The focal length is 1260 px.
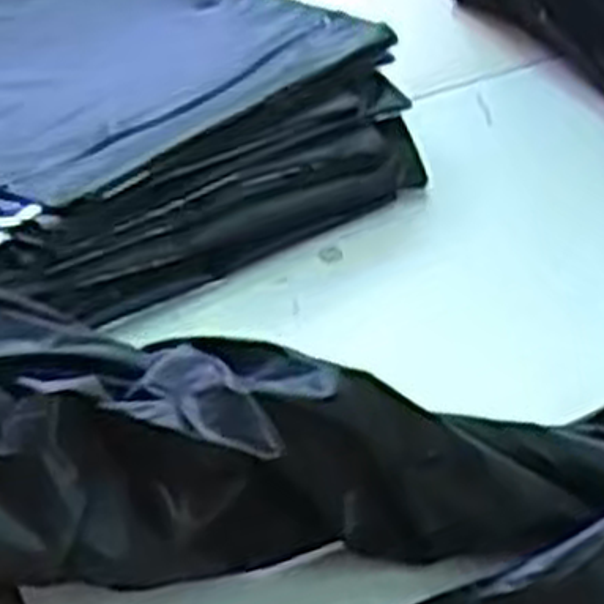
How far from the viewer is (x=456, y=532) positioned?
21.88 inches

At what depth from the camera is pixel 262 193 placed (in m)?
0.736

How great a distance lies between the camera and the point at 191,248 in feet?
2.338

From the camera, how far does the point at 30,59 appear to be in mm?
848

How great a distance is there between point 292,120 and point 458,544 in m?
0.300

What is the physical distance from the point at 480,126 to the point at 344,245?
137 millimetres

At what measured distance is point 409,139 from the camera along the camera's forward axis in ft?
2.572

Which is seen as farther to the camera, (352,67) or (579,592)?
(352,67)

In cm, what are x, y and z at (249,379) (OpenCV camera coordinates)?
(-2.2, 3.3, 53.5)

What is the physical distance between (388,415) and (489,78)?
39.7 centimetres

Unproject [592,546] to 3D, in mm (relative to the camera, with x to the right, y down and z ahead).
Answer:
(119, 100, 508)

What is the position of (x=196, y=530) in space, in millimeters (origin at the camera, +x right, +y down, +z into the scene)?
(-43, 93, 510)

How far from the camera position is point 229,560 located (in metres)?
0.527

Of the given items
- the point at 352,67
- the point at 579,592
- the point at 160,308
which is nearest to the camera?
the point at 579,592

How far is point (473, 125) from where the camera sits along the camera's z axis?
81.6 cm

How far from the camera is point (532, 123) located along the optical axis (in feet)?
2.708

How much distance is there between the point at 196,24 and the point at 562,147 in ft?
0.883

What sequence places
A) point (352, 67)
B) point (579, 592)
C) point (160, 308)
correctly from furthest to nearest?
point (352, 67), point (160, 308), point (579, 592)

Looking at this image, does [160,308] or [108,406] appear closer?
[108,406]

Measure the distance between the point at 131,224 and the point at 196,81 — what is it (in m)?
0.142

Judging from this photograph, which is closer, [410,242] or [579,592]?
[579,592]

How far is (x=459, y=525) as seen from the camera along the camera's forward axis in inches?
21.84

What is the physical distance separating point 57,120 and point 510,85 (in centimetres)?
30.4
